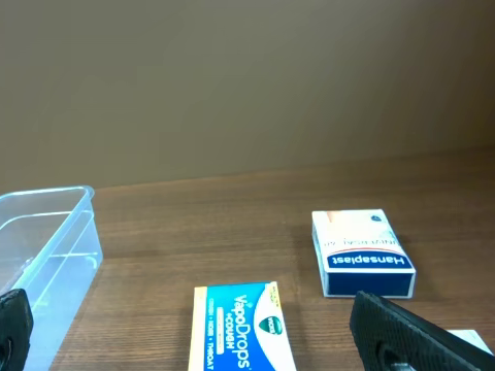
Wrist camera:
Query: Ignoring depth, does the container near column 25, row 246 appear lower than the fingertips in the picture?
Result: No.
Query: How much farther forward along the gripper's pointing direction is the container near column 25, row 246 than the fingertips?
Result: About 29 centimeters.
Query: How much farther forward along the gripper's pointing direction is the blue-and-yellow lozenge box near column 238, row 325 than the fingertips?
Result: About 13 centimeters.
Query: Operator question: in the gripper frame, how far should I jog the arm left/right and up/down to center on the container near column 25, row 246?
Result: 23 centimeters to the left, 19 centimeters down.
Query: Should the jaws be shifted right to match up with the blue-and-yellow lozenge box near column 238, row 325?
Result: Yes.
